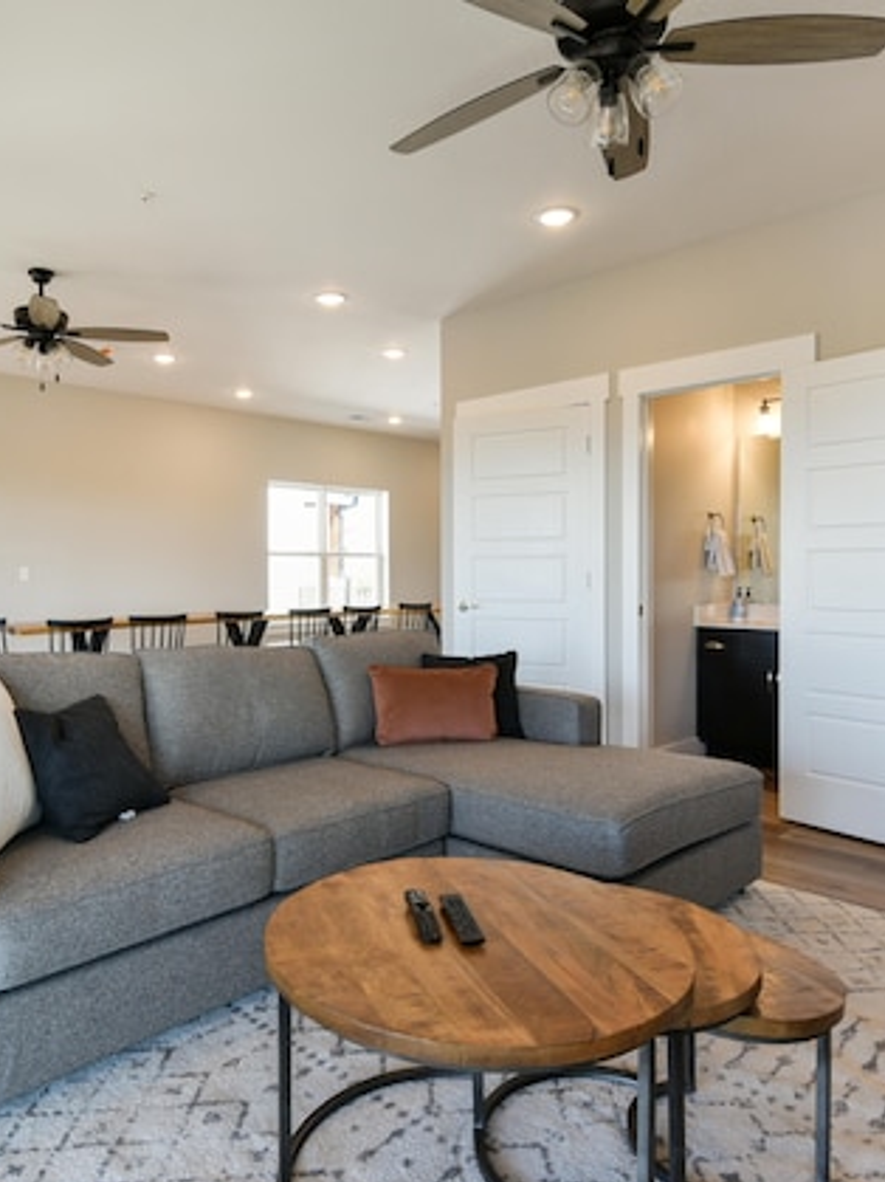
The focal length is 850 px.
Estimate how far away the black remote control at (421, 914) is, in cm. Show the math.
Opposite edges: (414, 888), (433, 946)
Real size parallel to the image plane ≈ 11.3 cm
Size in the image = √((433 − 414)² + (946 − 888)²) = 61 px
Depth = focal length × real size ÷ size in the image = 850 × 11.3 ÷ 61 = 157.5 cm
